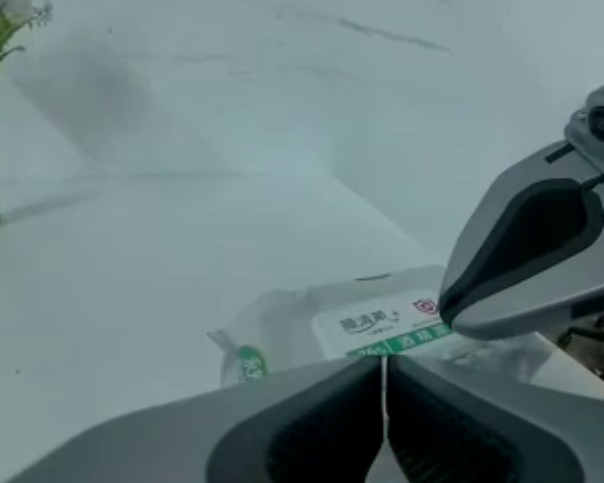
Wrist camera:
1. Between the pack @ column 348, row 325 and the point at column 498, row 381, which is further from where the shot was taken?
pack @ column 348, row 325
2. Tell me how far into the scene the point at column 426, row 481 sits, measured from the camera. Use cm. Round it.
8
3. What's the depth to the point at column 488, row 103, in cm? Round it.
74
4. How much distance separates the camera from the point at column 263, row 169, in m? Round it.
0.67
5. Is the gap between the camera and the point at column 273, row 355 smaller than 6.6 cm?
no
